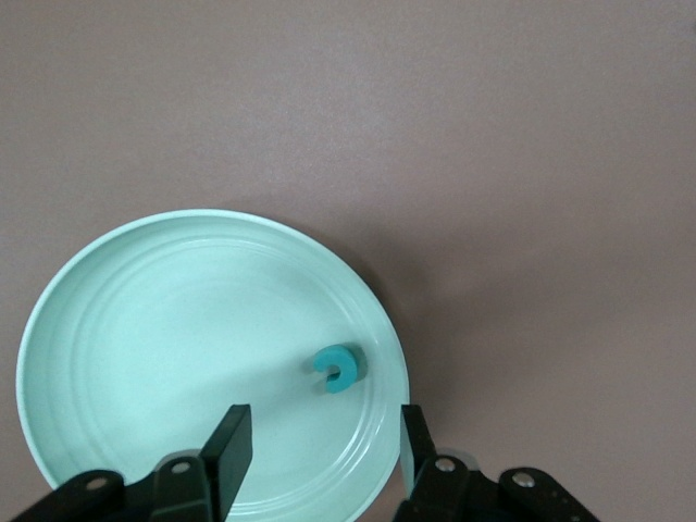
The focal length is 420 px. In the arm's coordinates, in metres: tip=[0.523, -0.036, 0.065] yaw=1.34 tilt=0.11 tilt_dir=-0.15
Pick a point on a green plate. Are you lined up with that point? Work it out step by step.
Green plate: at (132, 360)
Going straight down, the gripper lands at: (331, 358)
Error right in the image ≈ -0.109 m
Error up in the image ≈ -0.002 m
Image right, in the arm's axes = (cos(yaw), sin(yaw)) = (cos(1.34), sin(1.34)) = (0.229, 0.973)
Image up, in the arm's axes = (-sin(yaw), cos(yaw)) = (-0.973, 0.229)
Move = error right * image right + error up * image up = -0.109 * (0.229, 0.973) + (-0.002) * (-0.973, 0.229) = (-0.023, -0.107) m
Goal = tip + move = (0.523, -0.036) + (-0.023, -0.107) = (0.500, -0.143) m
Length of the move = sqrt((-0.023)^2 + (-0.107)^2) = 0.109 m
Lined up (within 0.02 m)? 0.109 >= 0.02, so no
